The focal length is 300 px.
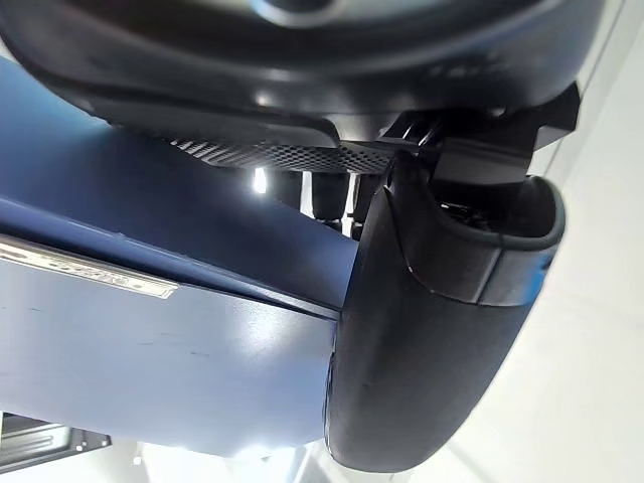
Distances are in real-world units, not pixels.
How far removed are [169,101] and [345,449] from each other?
0.09 meters

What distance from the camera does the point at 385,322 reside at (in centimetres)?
5.3

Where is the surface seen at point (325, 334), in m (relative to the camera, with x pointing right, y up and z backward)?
(-0.002, -0.022, -0.087)

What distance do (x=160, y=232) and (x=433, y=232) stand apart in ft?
0.18

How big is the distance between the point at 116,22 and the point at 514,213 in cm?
6.2

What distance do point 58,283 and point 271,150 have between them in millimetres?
60

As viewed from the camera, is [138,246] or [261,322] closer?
[138,246]

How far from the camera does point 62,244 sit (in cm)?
6.2

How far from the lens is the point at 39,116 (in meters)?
0.07

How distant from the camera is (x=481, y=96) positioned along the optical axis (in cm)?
4.5

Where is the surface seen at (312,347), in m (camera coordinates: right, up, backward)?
(-0.006, -0.027, -0.092)

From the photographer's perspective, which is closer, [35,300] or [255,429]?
[35,300]

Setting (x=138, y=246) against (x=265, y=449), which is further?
(x=265, y=449)

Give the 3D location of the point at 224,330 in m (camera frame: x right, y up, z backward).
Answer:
(-0.030, -0.020, -0.085)

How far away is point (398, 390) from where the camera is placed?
0.203 ft

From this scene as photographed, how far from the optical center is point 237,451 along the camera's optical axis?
0.505 feet

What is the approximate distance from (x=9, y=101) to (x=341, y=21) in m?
0.08

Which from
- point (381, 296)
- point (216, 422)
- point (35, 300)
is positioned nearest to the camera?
point (381, 296)

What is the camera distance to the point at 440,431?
7.0 cm

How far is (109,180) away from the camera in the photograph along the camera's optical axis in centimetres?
6.5

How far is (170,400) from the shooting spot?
11.3cm

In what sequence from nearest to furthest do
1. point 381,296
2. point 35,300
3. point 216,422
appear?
point 381,296 < point 35,300 < point 216,422

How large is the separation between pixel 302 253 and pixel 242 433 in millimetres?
100
